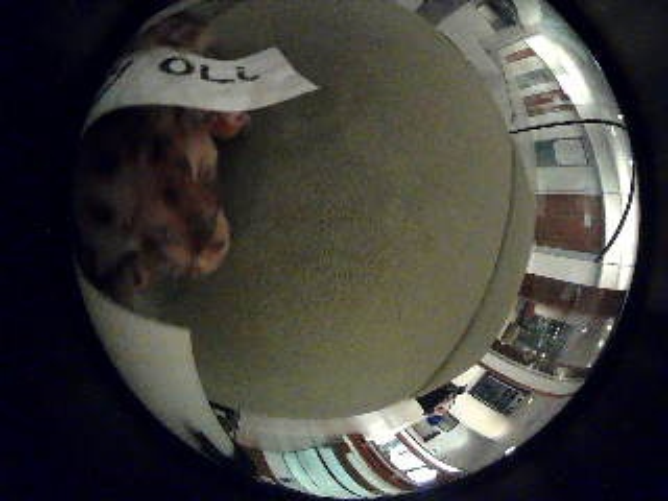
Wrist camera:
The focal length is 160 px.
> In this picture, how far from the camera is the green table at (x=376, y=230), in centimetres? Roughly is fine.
About 11 cm from the camera.
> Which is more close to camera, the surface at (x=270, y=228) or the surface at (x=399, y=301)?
It's the surface at (x=270, y=228).
